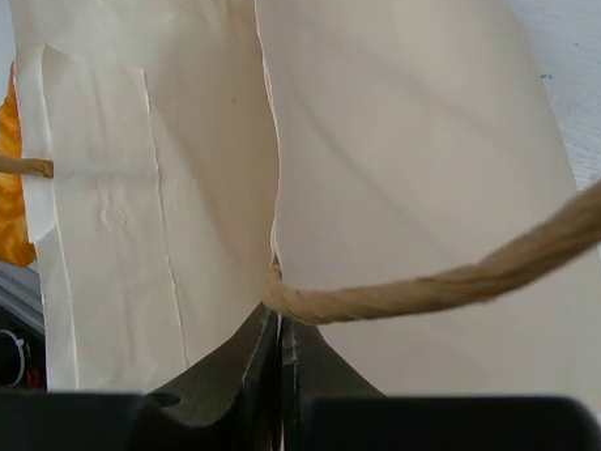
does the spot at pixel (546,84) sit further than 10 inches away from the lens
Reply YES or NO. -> YES
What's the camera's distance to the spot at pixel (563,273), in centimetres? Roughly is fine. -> Approximately 34 centimetres.
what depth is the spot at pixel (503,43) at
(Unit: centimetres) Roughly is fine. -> I'd say 37 centimetres.
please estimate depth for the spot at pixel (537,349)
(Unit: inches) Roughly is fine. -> It's roughly 13 inches from the lens.
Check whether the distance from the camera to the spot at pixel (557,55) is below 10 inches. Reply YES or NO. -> NO
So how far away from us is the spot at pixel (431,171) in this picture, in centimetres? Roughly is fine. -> The camera is 35 centimetres from the spot at pixel (431,171).
